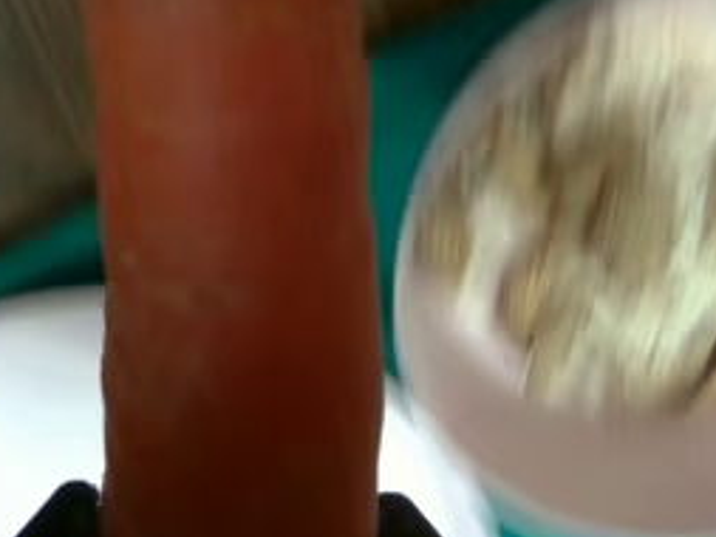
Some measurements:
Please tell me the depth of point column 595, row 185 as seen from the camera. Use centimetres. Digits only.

20.7

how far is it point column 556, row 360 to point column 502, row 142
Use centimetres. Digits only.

5.6

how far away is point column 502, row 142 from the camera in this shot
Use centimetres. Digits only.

20.2

